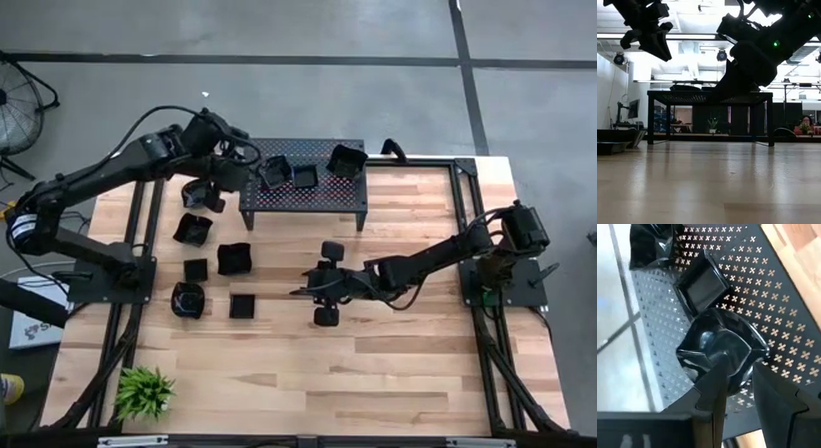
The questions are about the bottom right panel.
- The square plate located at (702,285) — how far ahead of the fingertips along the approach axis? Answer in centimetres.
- 15.0 centimetres
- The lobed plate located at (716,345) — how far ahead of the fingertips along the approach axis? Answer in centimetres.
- 9.2 centimetres
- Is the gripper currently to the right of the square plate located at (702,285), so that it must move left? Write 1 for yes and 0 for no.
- 1
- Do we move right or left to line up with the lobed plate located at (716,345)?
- left
